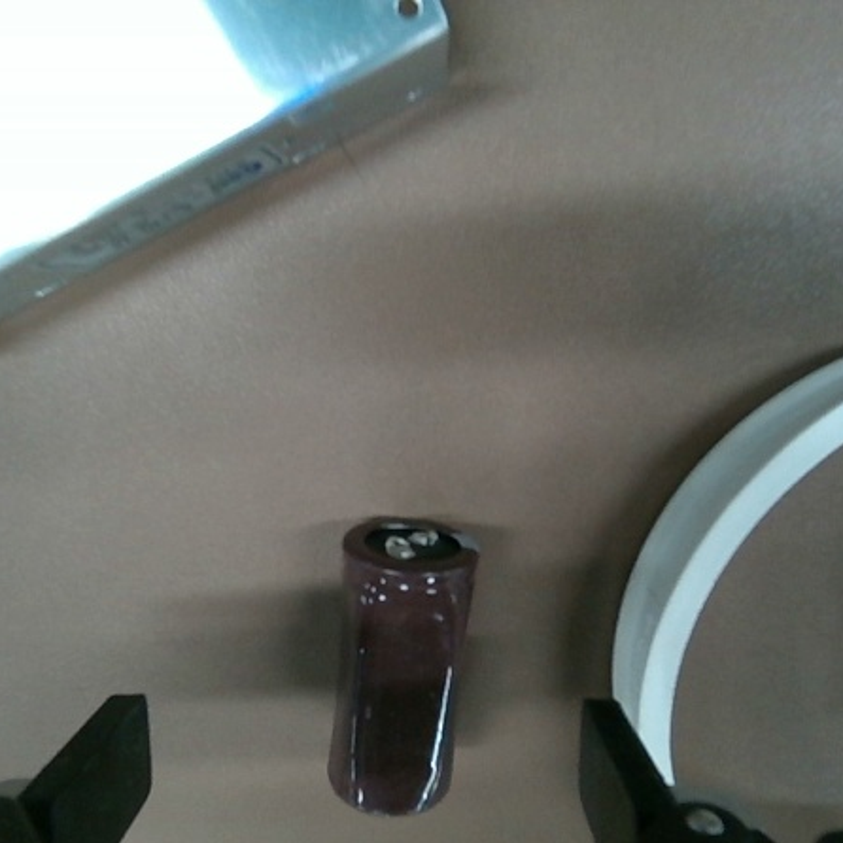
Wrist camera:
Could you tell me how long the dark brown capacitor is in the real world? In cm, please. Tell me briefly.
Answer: Best guess, 6.6 cm.
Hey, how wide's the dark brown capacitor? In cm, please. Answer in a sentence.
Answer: That'd be about 2.5 cm.
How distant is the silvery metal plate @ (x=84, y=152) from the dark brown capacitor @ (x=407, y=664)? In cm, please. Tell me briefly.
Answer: Looks like 11.3 cm.
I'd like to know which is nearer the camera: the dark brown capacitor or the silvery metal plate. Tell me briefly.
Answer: The silvery metal plate, I think.
